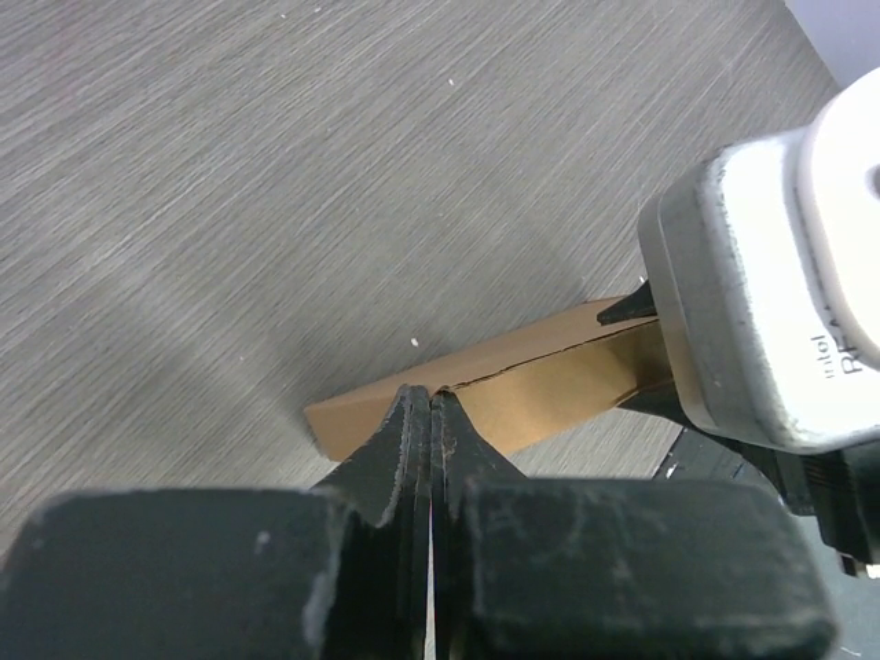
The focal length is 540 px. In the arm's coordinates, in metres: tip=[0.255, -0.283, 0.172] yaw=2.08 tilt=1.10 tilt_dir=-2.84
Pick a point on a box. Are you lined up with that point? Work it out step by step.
Box: pixel (550, 391)
Where the gripper would land, going straight down: (344, 412)
Offset right in the picture: about 0.049 m
Offset up in the picture: about 0.004 m
Picture right, in the arm's axes = (cos(yaw), sin(yaw)) = (cos(2.08), sin(2.08)) = (-0.487, 0.873)
Picture up, in the arm's axes = (-sin(yaw), cos(yaw)) = (-0.873, -0.487)
Move = offset right * picture right + offset up * picture up = 0.049 * (-0.487, 0.873) + 0.004 * (-0.873, -0.487) = (-0.027, 0.041) m
New position = tip + move = (0.255, -0.283) + (-0.027, 0.041) = (0.228, -0.242) m
Distance to move = sqrt((-0.027)^2 + 0.041^2) = 0.049 m
Lined up (within 0.02 m)? 0.049 >= 0.02, so no
